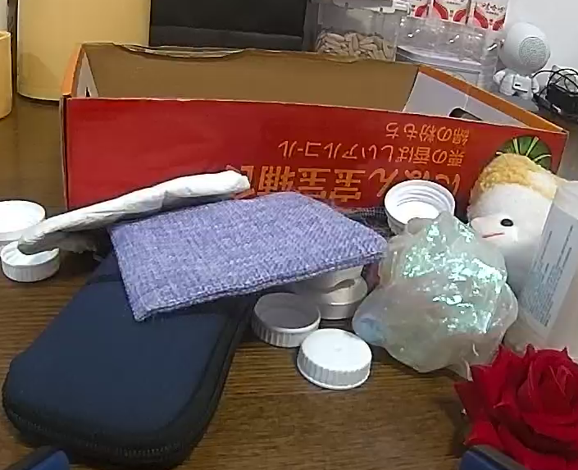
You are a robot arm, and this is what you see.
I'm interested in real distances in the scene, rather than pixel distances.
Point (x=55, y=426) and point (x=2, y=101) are 431 mm apart.
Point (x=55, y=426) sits 173 mm from the camera.
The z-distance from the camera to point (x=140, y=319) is 202 mm.
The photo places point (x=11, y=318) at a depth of 249 mm.
